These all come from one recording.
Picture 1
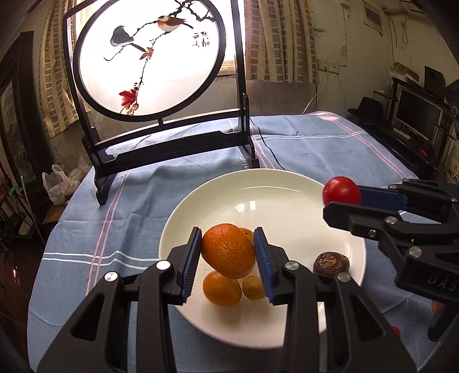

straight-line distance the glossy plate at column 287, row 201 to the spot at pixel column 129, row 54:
37.8 centimetres
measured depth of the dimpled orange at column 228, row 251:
10.6 centimetres
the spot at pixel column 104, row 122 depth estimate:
88.5 centimetres
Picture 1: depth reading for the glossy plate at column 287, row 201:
26.5 centimetres
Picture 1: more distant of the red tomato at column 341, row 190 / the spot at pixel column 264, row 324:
the spot at pixel column 264, row 324
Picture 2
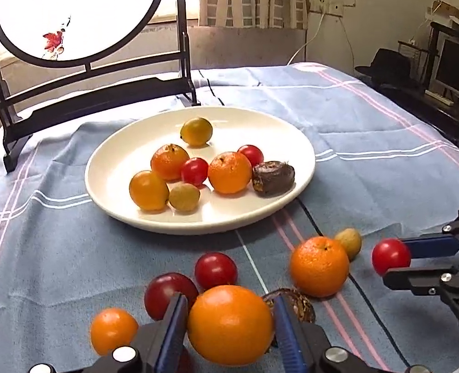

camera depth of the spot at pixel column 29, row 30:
32.6 centimetres
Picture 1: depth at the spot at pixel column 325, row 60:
78.4 centimetres
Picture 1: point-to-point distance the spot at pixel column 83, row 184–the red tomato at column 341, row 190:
52.1 centimetres
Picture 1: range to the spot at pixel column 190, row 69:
26.9 centimetres
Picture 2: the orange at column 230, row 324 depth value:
10.1 centimetres
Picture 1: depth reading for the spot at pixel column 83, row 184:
35.4 centimetres
